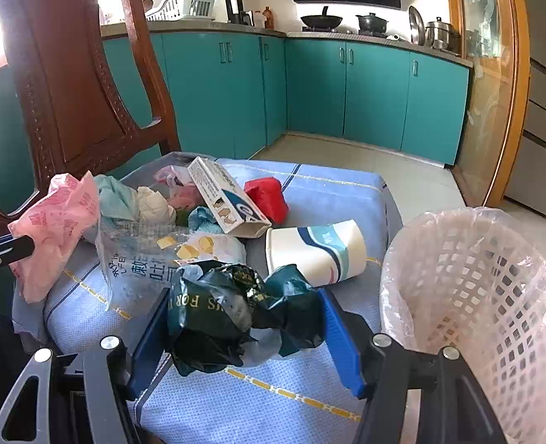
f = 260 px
<question>Give a pixel on a pink bag, and its distance along the optical axis in millimeters.</question>
<answer>x=57, y=222, 139 millimeters</answer>
<question>distance camera the paper cup
[millimeters] No need to be exact. Number only.</question>
<answer>204</answer>
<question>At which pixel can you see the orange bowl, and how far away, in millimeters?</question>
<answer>not found</answer>
<question>Is point x=297, y=428 or is point x=356, y=72 the farther one from the camera?</question>
<answer>point x=356, y=72</answer>
